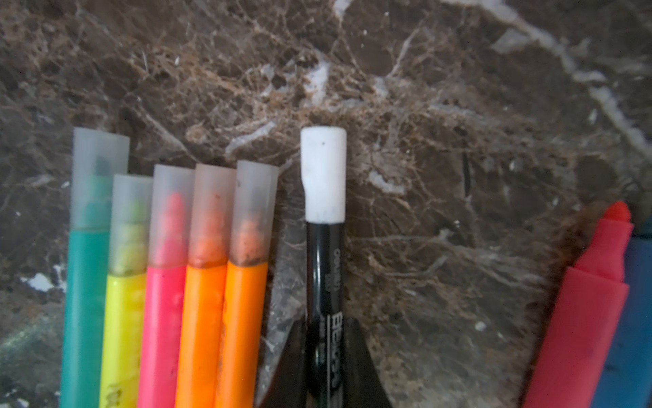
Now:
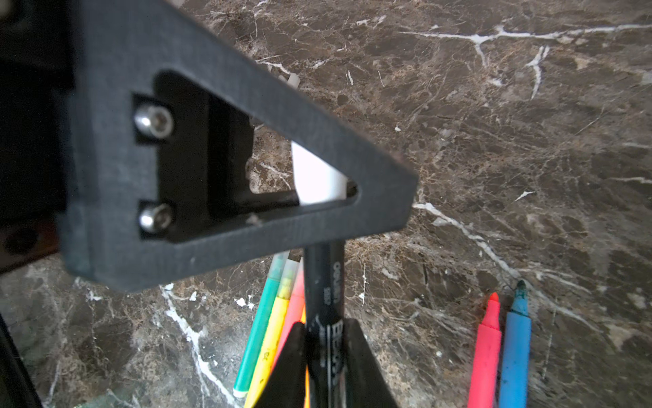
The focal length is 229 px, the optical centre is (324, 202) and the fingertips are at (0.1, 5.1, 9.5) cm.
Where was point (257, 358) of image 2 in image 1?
[98, 401]
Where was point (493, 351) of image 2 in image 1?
[610, 325]
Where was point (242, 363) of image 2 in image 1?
out of view
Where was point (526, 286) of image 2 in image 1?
out of view
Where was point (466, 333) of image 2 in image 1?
[535, 284]
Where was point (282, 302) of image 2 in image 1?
[126, 284]
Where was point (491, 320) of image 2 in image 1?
[608, 263]
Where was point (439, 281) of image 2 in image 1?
[495, 188]
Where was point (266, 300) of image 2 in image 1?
[83, 281]
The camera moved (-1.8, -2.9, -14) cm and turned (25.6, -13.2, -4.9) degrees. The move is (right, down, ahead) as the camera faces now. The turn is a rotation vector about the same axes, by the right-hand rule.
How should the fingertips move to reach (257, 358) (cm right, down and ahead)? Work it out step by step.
In image 1: (98, 401)
Lens distortion: small
Without the rotation = (98, 401) rotated by (-25.6, 13.2, 4.9) degrees = (58, 565)
Disparity in y = 565 - 358 = 207 px
Pixels from centre = 565 - 202 = 363 px
Depth = (focal length * move down - pixels from centre * move ahead) / disparity = (229 * (-2.9) - 363 * (-14)) / 207 = (-664.1 - (-5082)) / 207 = 4417.9 / 207 = 21.3 cm
Right of the camera: about -6.3 cm
Down from the camera: about 13.5 cm
From the fingertips = (right, down, depth) - fingertips = (-6.3, 13.5, 21.3) - (0.1, 5.1, 9.5) = (-6.4, 8.4, 11.8) cm
Would the fingertips close on that exact spot? no
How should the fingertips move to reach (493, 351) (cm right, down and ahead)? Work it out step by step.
In image 1: (610, 325)
Lens distortion: small
Without the rotation = (610, 325) rotated by (-25.6, 13.2, 4.9) degrees = (1195, 824)
Disparity in x = 1195 - 493 = 702 px
Pixels from centre = 1195 - 324 = 871 px
Depth = (focal length * move right - pixels from centre * move ahead) / disparity = (229 * (-1.8) - 871 * (-14)) / 702 = (-412.2 - (-12194)) / 702 = 11781.8 / 702 = 16.8 cm
Right of the camera: about 12.4 cm
Down from the camera: about 10.2 cm
From the fingertips = (right, down, depth) - fingertips = (12.4, 10.2, 16.8) - (0.1, 5.1, 9.5) = (12.3, 5.1, 7.3) cm
Would the fingertips close on that exact spot? no
